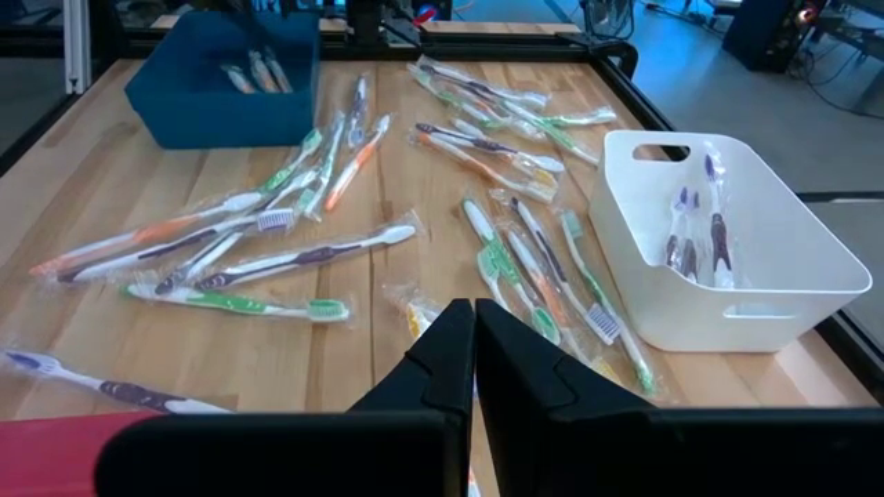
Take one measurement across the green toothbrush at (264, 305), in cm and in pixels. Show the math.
True size ≈ 17.7 cm
Edges: (124, 293), (348, 313)
Apparent size = sqrt((348 - 124)^2 + (313 - 293)^2) = 225 px
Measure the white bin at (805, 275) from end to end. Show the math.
True size ≈ 21.4 cm
Edges: (605, 147), (790, 340)
Apparent size = sqrt((790 - 605)^2 + (340 - 147)^2) = 267 px
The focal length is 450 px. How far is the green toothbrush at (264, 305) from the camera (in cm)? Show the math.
Distance from the camera = focal length * true size / apparent size = 450 * 17.7 / 225 = 35.4 cm
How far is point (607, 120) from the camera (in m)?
0.587
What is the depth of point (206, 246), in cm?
37.3
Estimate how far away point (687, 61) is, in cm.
292.3
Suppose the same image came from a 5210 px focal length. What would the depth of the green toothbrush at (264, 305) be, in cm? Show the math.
Distance from the camera = focal length * true size / apparent size = 5210 * 17.7 / 225 = 409.9 cm
